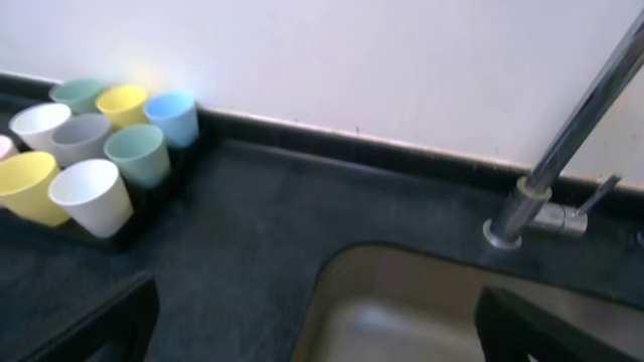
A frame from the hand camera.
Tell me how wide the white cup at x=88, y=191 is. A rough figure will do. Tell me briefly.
Something like 91 millimeters.
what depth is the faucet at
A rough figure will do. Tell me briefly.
Looks like 380 millimeters.
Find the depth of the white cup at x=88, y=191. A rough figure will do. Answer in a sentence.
The white cup at x=88, y=191 sits about 398 millimeters away.
